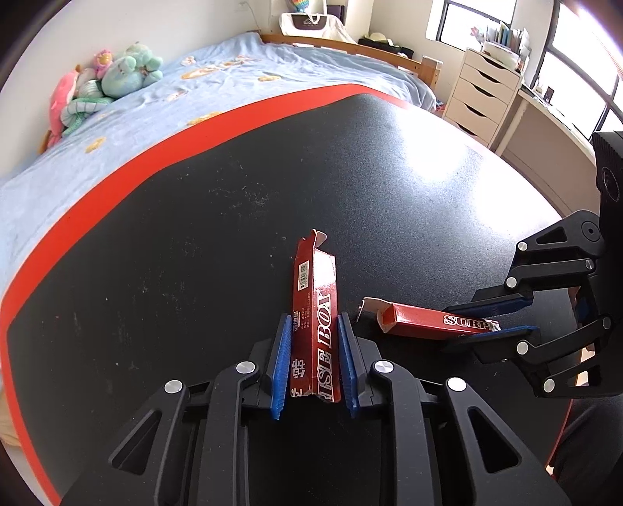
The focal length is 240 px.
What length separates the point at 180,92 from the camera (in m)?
0.50

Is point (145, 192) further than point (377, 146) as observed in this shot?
No

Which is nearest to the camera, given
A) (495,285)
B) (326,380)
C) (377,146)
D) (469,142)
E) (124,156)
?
(326,380)

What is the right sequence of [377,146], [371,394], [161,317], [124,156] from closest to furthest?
[371,394] → [161,317] → [377,146] → [124,156]

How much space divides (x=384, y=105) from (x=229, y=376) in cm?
39.4

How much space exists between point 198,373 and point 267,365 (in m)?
0.06

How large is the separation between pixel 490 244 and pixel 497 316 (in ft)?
0.23

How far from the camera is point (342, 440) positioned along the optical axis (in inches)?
3.83

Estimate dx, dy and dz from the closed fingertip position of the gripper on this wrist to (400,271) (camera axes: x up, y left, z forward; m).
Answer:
(0.029, -0.057, 0.021)

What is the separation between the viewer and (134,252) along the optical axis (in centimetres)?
14.4

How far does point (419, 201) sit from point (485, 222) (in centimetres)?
7.6

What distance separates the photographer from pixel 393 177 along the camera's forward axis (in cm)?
20.3

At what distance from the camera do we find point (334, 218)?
0.557 ft

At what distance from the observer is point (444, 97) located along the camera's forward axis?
4.543 ft

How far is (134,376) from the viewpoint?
0.331 feet

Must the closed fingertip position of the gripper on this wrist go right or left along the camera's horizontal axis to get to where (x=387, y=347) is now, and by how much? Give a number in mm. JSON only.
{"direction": "right", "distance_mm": 41}

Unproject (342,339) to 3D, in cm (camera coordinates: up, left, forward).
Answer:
(-3.1, -1.1, 9.3)

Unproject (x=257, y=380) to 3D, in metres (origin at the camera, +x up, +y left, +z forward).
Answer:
(-0.040, 0.020, 0.073)

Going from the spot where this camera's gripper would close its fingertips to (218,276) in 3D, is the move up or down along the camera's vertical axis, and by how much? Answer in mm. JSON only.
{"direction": "up", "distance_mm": 27}

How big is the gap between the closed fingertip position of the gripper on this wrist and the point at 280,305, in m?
0.02

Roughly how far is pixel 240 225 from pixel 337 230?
0.07 meters

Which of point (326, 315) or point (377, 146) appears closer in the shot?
point (326, 315)

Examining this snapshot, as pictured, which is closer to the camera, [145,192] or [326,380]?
[326,380]

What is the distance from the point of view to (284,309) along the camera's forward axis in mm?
133

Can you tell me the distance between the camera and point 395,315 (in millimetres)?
108

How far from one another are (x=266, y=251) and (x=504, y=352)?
154 mm

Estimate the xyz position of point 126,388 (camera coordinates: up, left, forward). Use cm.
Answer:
(-7.6, 11.3, 9.6)
